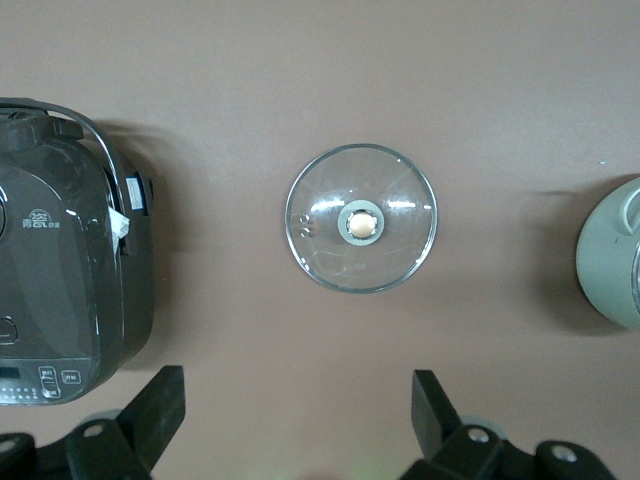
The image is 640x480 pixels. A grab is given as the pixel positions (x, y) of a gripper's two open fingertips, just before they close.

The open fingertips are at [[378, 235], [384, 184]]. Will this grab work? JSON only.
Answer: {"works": false, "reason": "slips"}

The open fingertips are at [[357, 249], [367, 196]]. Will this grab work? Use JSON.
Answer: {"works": true}

